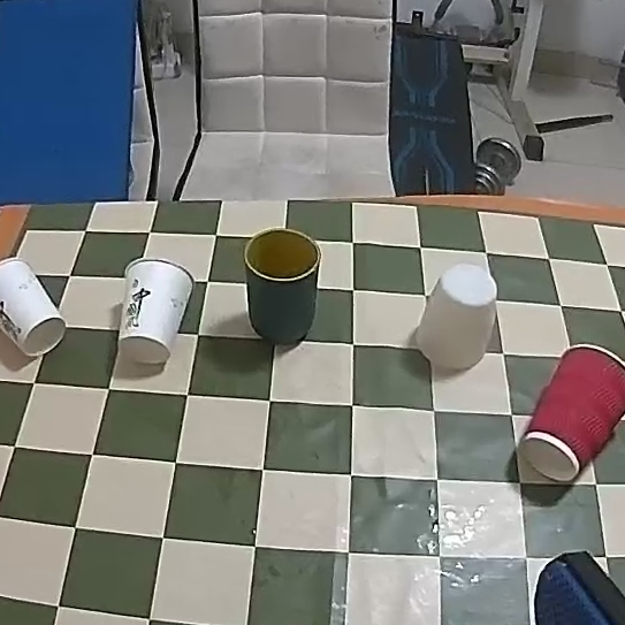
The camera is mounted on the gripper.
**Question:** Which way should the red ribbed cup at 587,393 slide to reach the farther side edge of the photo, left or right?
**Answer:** left

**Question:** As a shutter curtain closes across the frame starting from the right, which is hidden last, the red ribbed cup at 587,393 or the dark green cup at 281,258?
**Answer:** the dark green cup

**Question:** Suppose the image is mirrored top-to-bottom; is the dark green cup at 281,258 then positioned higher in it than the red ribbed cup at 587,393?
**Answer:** no

